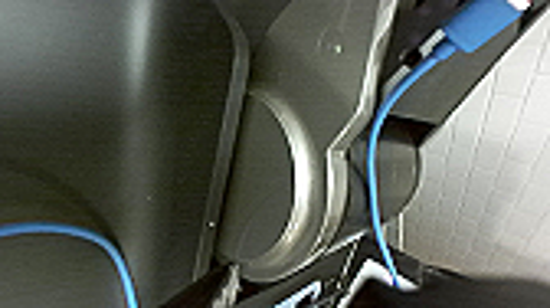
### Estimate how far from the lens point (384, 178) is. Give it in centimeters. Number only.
19.3

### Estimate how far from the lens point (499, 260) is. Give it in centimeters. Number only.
125.4

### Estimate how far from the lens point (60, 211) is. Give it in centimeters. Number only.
14.3

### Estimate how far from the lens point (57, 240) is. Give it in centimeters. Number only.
14.2

